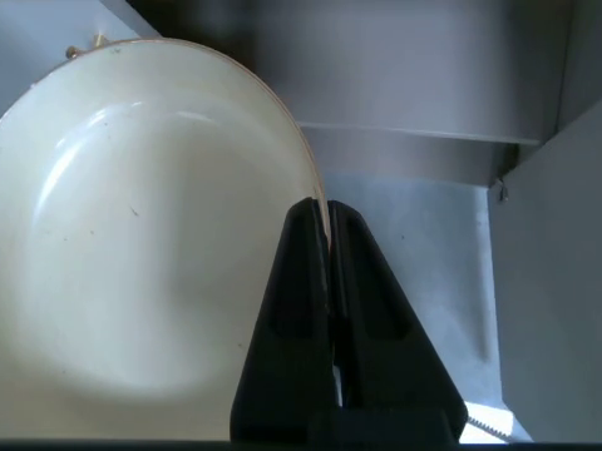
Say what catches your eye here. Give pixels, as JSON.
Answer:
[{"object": "plate", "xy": [132, 251]}]

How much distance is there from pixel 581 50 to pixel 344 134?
0.455 meters

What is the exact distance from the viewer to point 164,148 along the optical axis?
0.158 m

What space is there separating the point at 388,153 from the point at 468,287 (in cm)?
34.3

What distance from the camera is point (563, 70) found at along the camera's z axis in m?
0.507

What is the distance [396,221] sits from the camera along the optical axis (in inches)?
37.28

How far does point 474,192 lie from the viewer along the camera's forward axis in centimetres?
90.9

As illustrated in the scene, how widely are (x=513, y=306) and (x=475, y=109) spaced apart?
13.01 inches

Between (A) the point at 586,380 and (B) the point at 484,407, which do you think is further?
(B) the point at 484,407

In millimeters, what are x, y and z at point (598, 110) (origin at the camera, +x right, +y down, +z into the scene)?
(269, -104, 375)

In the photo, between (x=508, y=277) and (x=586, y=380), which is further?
(x=508, y=277)

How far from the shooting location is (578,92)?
0.444 metres

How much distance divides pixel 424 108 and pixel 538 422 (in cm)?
46.4

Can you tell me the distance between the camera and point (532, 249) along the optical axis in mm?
565

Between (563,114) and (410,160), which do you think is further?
(410,160)

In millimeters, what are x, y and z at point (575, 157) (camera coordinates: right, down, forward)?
(280, -70, 424)

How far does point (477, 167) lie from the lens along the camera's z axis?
31.18 inches

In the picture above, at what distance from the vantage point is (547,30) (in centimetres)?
52.1
